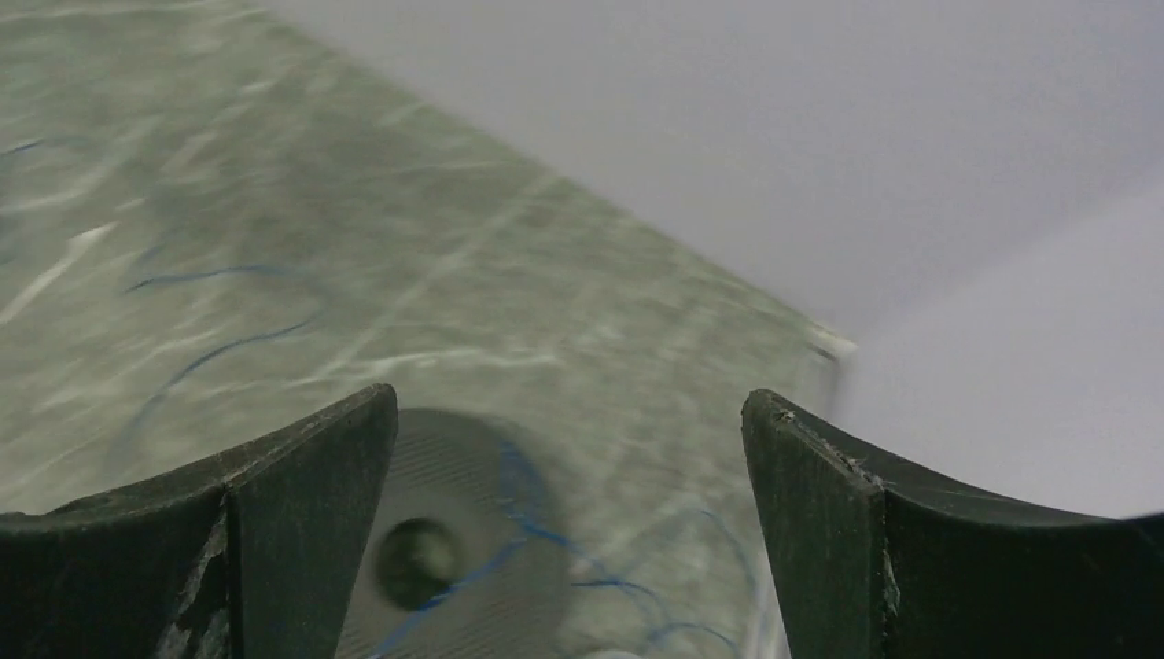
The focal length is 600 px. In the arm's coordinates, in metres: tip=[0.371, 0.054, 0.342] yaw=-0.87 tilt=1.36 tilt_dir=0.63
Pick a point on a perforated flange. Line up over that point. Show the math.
Perforated flange: at (498, 618)
Spot straight below the gripper: (443, 541)
Gap right in the picture ≈ 0.039 m
Gap up in the picture ≈ -0.044 m
Picture right, in the arm's axes = (cos(yaw), sin(yaw)) = (cos(-0.87), sin(-0.87)) = (0.645, -0.764)
Picture up, in the arm's axes = (-sin(yaw), cos(yaw)) = (0.764, 0.645)
Move = gap right × picture right + gap up × picture up = 0.039 × (0.645, -0.764) + (-0.044) × (0.764, 0.645) = (-0.008, -0.058) m
New position = tip + move = (0.371, 0.054) + (-0.008, -0.058) = (0.363, -0.004) m
Distance to move = √((-0.008)² + (-0.058)²) = 0.059 m
Lined up before the move (within 0.02 m)? 0.059 ≥ 0.02, so no
